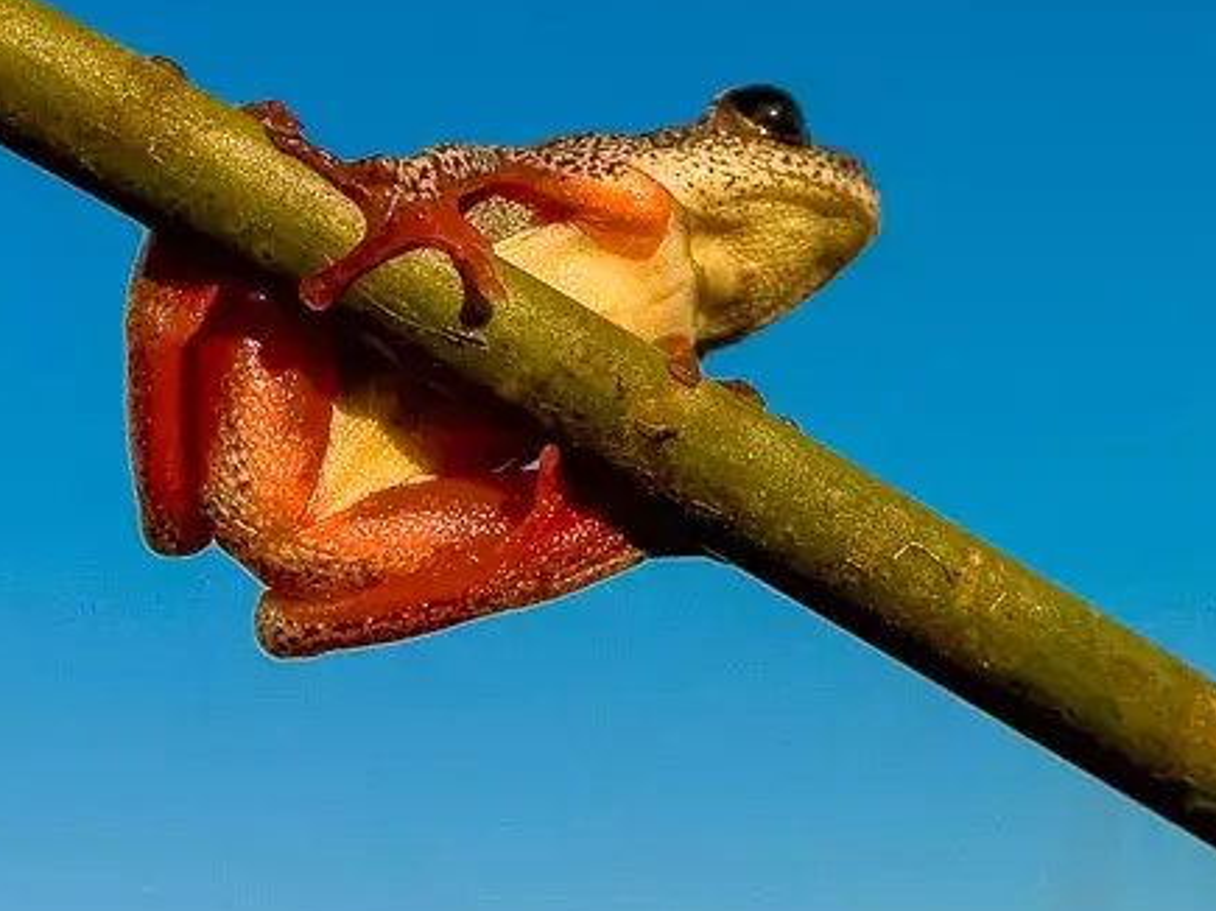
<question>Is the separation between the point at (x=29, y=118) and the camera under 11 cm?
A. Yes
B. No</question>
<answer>A.</answer>
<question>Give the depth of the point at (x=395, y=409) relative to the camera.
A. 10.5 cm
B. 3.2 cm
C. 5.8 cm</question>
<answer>A.</answer>
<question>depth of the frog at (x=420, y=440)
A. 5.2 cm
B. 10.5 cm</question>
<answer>B.</answer>
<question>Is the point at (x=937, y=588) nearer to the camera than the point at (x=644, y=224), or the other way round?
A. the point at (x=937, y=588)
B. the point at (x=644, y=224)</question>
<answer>A.</answer>
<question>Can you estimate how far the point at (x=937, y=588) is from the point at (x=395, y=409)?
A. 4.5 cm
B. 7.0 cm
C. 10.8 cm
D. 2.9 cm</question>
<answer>A.</answer>
